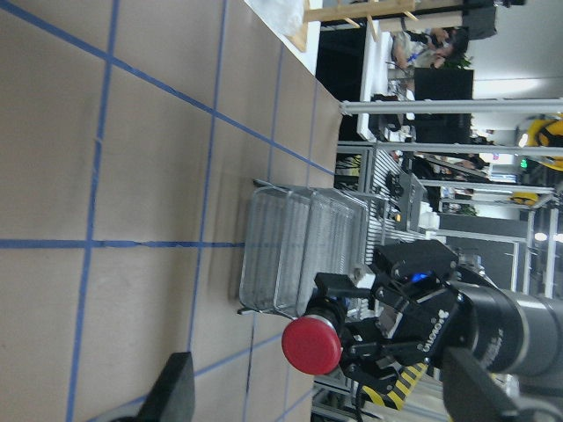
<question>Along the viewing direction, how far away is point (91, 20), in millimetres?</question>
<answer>about 494 millimetres</answer>
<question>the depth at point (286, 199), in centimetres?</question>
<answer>about 83.0 centimetres</answer>
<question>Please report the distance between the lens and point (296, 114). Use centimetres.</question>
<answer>about 105.3 centimetres</answer>
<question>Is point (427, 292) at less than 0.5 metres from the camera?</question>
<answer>yep</answer>
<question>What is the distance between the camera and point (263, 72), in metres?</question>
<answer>about 0.882 metres</answer>
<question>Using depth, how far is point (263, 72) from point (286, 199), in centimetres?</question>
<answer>about 28.5 centimetres</answer>
